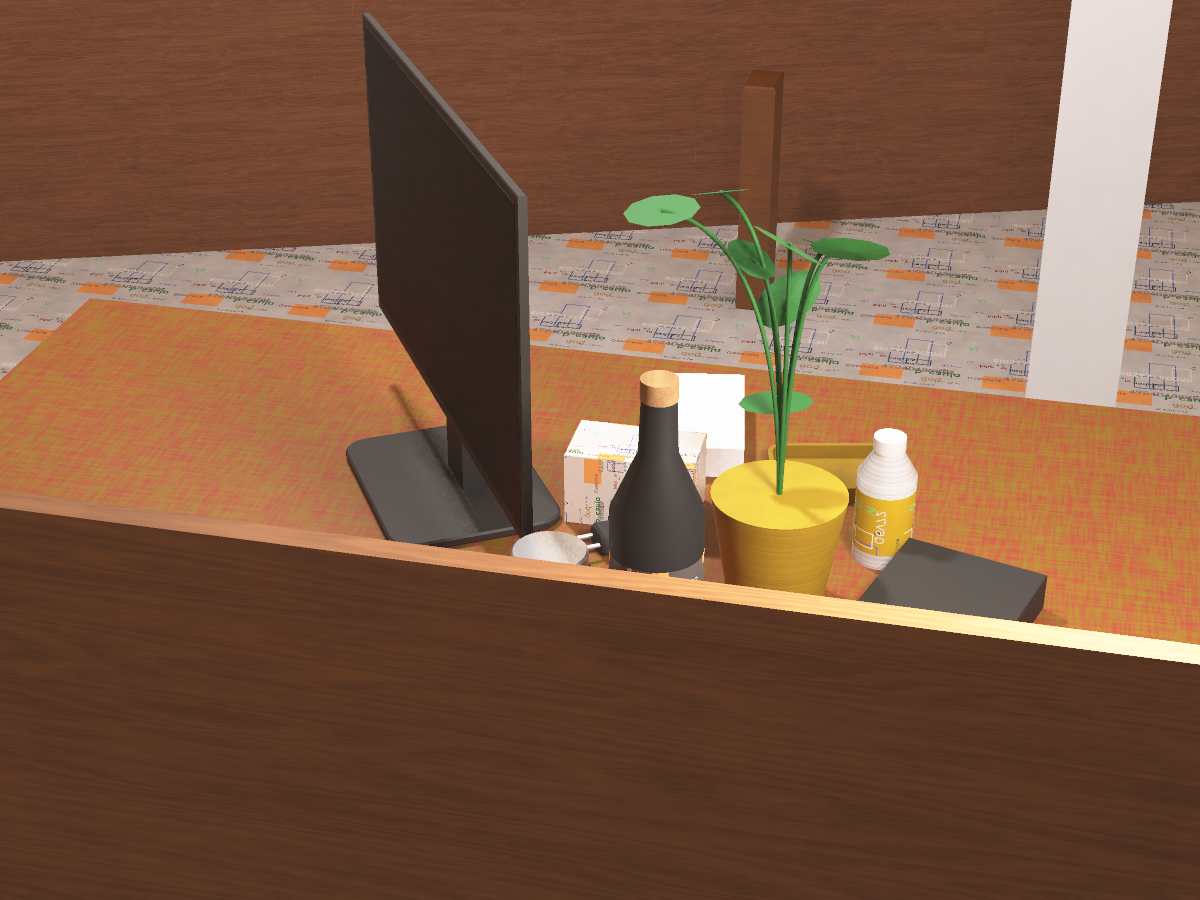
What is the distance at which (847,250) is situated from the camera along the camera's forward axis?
160.0 centimetres

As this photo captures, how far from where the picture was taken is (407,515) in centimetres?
191.8

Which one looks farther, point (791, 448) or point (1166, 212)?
point (1166, 212)

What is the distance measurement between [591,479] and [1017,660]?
0.78m

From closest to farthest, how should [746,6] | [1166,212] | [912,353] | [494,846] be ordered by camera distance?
[494,846] → [912,353] → [746,6] → [1166,212]

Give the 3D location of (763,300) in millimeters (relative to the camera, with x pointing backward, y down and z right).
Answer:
(-1706, -127, 139)

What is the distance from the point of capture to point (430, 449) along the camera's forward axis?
6.668 feet

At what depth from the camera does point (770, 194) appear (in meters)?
4.29

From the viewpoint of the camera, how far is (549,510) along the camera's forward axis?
192.7 cm

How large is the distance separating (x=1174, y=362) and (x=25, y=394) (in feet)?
9.00

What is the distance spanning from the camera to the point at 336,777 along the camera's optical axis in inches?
52.32

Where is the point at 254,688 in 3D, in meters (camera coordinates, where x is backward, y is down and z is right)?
(-1.309, 0.155, -0.225)

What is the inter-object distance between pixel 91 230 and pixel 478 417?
3071 mm

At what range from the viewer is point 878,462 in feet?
5.95

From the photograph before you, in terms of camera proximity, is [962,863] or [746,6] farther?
[746,6]

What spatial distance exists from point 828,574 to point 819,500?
0.240ft

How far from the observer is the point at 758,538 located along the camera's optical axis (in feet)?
5.63
